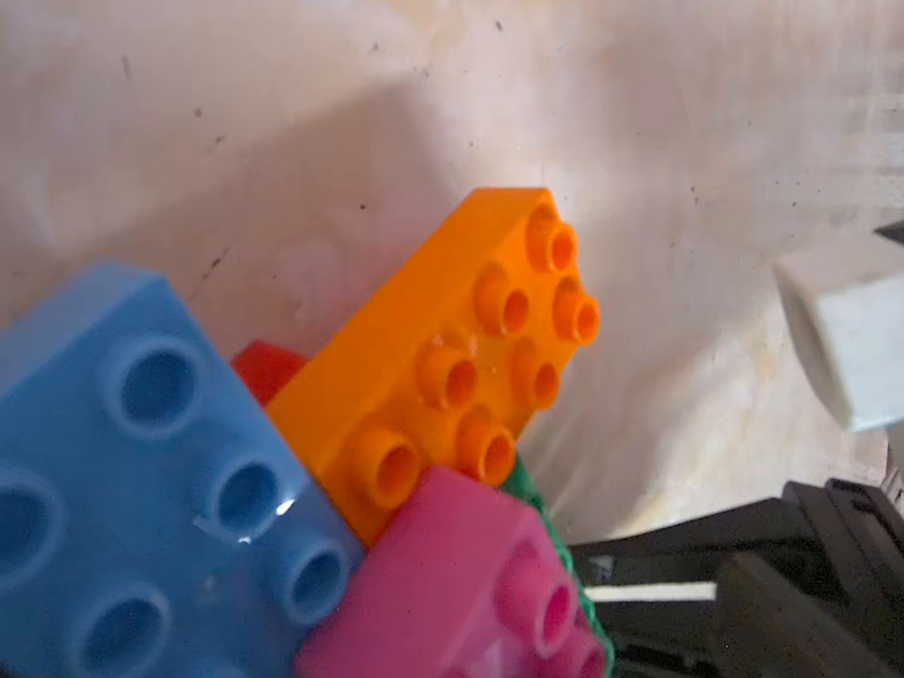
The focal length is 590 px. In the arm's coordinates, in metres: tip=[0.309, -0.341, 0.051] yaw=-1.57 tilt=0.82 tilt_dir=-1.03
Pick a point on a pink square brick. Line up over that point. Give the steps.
Pink square brick: at (455, 650)
Spot straight below the gripper: (303, 508)
Error right in the image ≈ -0.013 m (as if seen from straight overhead; perspective puts the point's pixel right of the landing spot)
Error up in the image ≈ 0.008 m (as if seen from straight overhead; perspective puts the point's pixel below the landing spot)
Image right, in the arm's axes = (cos(yaw), sin(yaw)) = (cos(-1.57), sin(-1.57)) = (0.001, -1.000)
Image up, in the arm's axes = (-sin(yaw), cos(yaw)) = (1.000, 0.001)
Move = error right × image right + error up × image up = -0.013 × (0.001, -1.000) + 0.008 × (1.000, 0.001) = (0.008, 0.013) m
New position = tip + move = (0.309, -0.341) + (0.008, 0.013) = (0.317, -0.328) m
Distance to move = √(0.008² + 0.013²) = 0.015 m
Lined up before the move (within 0.02 m)? 0.015 < 0.02, so yes
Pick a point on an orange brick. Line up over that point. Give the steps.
Orange brick: at (431, 379)
Spot straight below the gripper: (303, 508)
Error right in the image ≈ -0.003 m
Error up in the image ≈ 0.035 m
Image right, in the arm's axes = (cos(yaw), sin(yaw)) = (cos(-1.57), sin(-1.57)) = (0.001, -1.000)
Image up, in the arm's axes = (-sin(yaw), cos(yaw)) = (1.000, 0.001)
Move = error right × image right + error up × image up = -0.003 × (0.001, -1.000) + 0.035 × (1.000, 0.001) = (0.035, 0.003) m
New position = tip + move = (0.309, -0.341) + (0.035, 0.003) = (0.344, -0.338) m
Distance to move = √(0.035² + 0.003²) = 0.035 m
Lined up before the move (within 0.02 m)? 0.035 ≥ 0.02, so no
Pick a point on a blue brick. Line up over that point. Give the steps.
Blue brick: at (97, 555)
Spot straight below the gripper: (303, 508)
Error right in the image ≈ -0.047 m
Error up in the image ≈ 0.026 m (as if seen from straight overhead; perspective puts the point's pixel below the landing spot)
Image right, in the arm's axes = (cos(yaw), sin(yaw)) = (cos(-1.57), sin(-1.57)) = (0.001, -1.000)
Image up, in the arm's axes = (-sin(yaw), cos(yaw)) = (1.000, 0.001)
Move = error right × image right + error up × image up = -0.047 × (0.001, -1.000) + 0.026 × (1.000, 0.001) = (0.026, 0.047) m
New position = tip + move = (0.309, -0.341) + (0.026, 0.047) = (0.335, -0.294) m
Distance to move = √(0.026² + 0.047²) = 0.054 m
Lined up before the move (within 0.02 m)? 0.054 ≥ 0.02, so no
